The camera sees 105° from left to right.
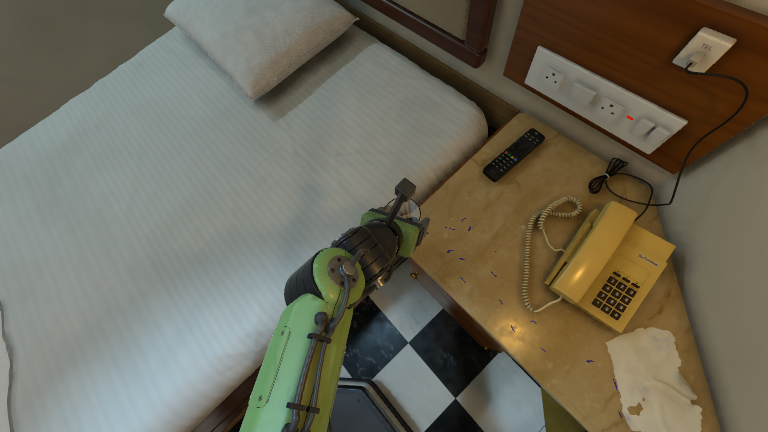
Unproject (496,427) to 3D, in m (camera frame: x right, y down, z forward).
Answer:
(0.372, 0.699, 0.987)

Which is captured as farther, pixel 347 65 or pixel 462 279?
pixel 347 65

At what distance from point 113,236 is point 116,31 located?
145.1 cm

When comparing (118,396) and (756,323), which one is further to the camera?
(118,396)

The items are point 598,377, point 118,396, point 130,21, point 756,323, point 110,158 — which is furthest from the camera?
point 130,21

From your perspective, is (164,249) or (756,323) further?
(164,249)

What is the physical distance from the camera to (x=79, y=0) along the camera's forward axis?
1435 mm

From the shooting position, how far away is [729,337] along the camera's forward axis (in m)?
0.504

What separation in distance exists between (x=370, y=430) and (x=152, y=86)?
1.325 metres

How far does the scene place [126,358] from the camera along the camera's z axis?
70.7 centimetres

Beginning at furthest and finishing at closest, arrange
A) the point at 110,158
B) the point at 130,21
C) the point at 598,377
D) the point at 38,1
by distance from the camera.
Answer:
the point at 130,21, the point at 38,1, the point at 110,158, the point at 598,377

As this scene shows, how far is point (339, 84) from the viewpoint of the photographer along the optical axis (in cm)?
92.4

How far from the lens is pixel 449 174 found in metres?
0.809

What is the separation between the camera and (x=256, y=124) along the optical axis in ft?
3.000

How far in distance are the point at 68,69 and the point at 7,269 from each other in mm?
1301

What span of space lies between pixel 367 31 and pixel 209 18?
1.680ft

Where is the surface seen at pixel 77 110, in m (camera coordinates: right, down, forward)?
(-1.086, -0.374, 1.057)

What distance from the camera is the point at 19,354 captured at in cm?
74.9

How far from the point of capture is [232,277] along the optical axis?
29.19 inches

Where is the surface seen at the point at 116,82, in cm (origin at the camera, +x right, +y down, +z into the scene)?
(-97.2, -48.5, 108.4)

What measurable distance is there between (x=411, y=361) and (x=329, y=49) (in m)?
1.126

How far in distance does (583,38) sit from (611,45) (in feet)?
0.163

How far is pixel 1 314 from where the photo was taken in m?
0.793
